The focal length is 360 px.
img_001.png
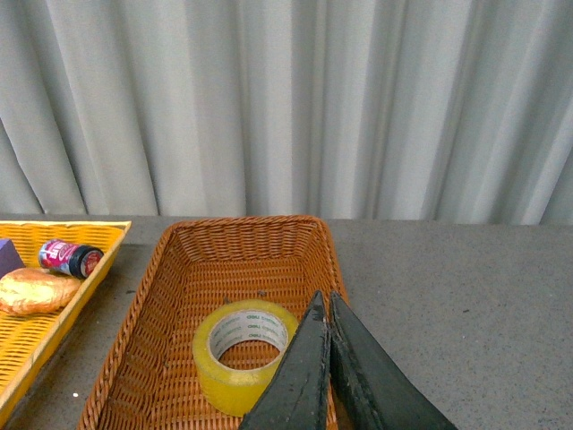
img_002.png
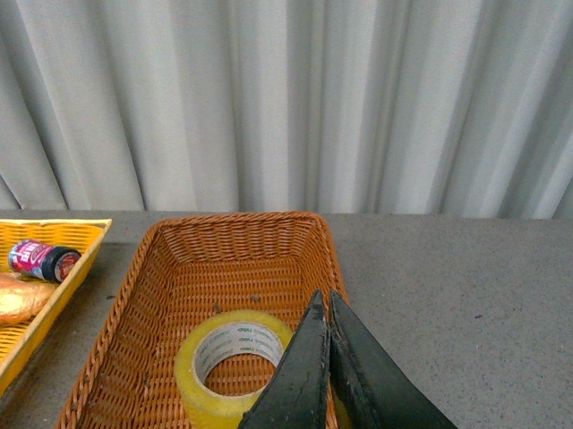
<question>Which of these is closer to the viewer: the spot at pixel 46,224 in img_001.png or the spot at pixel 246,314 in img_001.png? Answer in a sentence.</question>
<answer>The closer one is the spot at pixel 246,314 in img_001.png.</answer>
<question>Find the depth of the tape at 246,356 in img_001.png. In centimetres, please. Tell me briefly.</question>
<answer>40.2 cm, roughly.</answer>
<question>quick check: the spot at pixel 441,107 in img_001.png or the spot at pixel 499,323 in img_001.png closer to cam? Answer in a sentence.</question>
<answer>The spot at pixel 499,323 in img_001.png is the nearer one.</answer>
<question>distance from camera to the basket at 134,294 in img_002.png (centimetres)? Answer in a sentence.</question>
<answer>Its depth is about 38.9 cm.</answer>
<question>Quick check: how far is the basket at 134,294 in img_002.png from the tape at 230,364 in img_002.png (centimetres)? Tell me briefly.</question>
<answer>~13.0 cm</answer>
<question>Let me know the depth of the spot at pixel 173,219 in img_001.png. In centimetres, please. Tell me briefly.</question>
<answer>Roughly 68.9 cm.</answer>
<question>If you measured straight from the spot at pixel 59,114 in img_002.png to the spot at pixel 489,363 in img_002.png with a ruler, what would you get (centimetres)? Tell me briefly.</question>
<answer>~65.2 cm</answer>
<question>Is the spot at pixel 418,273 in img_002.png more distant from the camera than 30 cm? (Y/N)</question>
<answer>Y</answer>
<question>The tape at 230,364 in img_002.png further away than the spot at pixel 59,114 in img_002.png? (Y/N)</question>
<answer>N</answer>
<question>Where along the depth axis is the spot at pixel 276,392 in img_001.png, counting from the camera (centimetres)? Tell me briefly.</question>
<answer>Depth: 6.4 cm.</answer>
